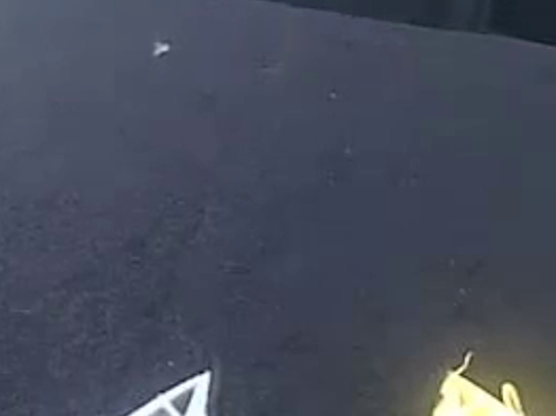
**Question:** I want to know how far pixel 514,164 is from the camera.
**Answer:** 13.2 in.

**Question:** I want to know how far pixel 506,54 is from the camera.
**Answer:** 15.7 in.

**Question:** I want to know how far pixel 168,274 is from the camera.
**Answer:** 11.0 in.

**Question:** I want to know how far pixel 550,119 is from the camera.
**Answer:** 14.2 in.

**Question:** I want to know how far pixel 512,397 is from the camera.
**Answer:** 9.8 in.

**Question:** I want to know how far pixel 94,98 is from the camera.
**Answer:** 13.9 in.

